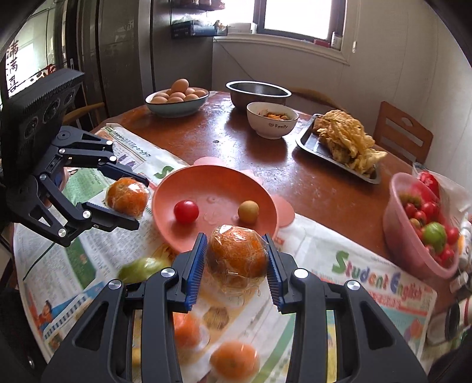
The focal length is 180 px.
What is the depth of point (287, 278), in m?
0.076
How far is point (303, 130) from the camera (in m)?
0.386
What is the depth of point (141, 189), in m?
0.148
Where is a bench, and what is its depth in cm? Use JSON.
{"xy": [309, 183], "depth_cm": 28.6}
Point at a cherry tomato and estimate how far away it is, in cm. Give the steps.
Pixel: (185, 211)
Opposite edges: (173, 212), (199, 212)
Span in pixels = 199 - 173 = 26 px
Real span: about 3.0 cm
Distance = focal length * real span / span in pixels = 180 * 3.0 / 26 = 20.8 cm
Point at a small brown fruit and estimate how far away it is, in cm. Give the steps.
Pixel: (248, 211)
Opposite edges: (244, 222), (252, 200)
Span in pixels = sqrt((252 - 244)^2 + (222 - 200)^2) = 23 px
Real span: about 2.7 cm
Distance = focal length * real span / span in pixels = 180 * 2.7 / 23 = 21.1 cm
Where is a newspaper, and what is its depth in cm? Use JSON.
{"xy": [348, 265], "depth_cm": 17.7}
